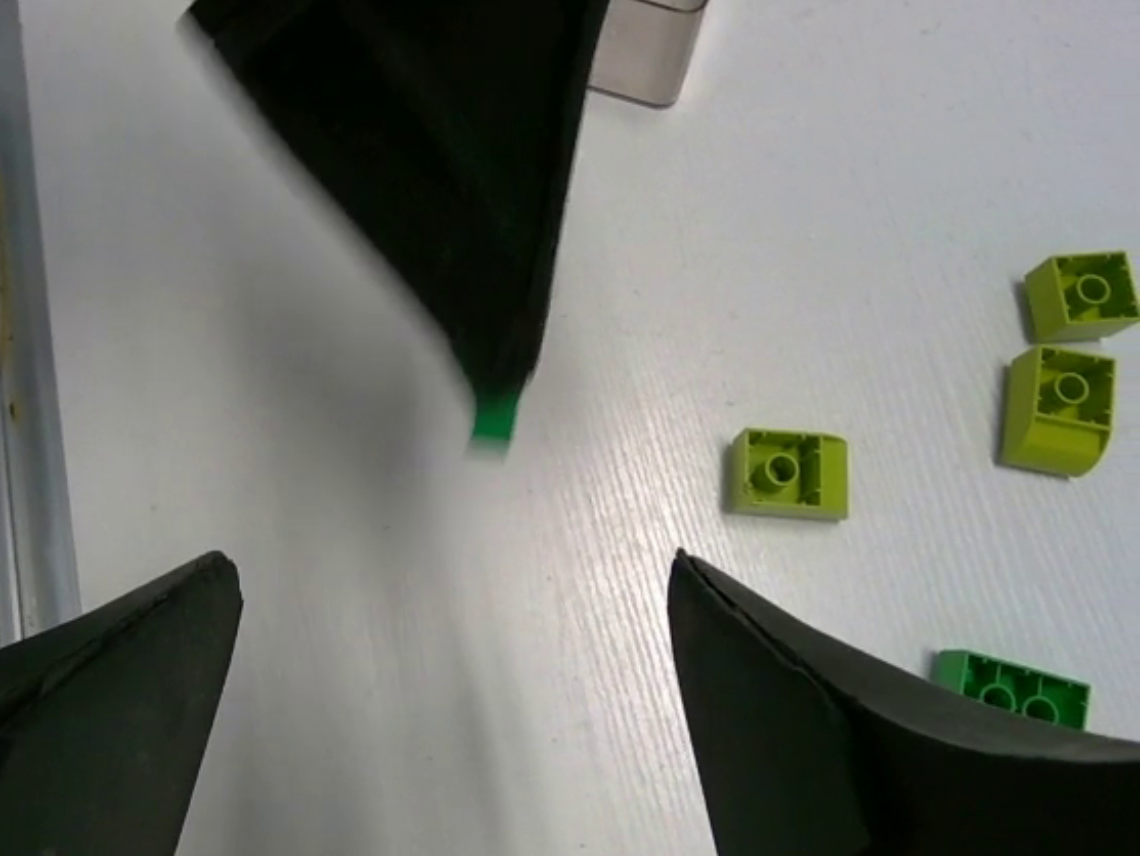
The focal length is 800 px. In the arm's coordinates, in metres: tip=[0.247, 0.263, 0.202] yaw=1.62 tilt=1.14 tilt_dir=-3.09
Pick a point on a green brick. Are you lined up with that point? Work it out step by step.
Green brick: pixel (1010, 687)
Spot straight below the gripper: (470, 640)
Offset right in the picture ≈ 0.209 m
Offset up in the picture ≈ -0.018 m
Picture right, in the arm's axes = (cos(yaw), sin(yaw)) = (cos(1.62), sin(1.62)) = (-0.049, 0.999)
Picture up, in the arm's axes = (-sin(yaw), cos(yaw)) = (-0.999, -0.049)
Move = offset right · picture right + offset up · picture up = 0.209 · (-0.049, 0.999) + (-0.018) · (-0.999, -0.049) = (0.008, 0.210) m
Target = tip + move = (0.247, 0.263) + (0.008, 0.210) = (0.255, 0.473) m
Distance to move = √(0.008² + 0.210²) = 0.210 m
Lined up (within 0.02 m)? 0.210 ≥ 0.02, so no
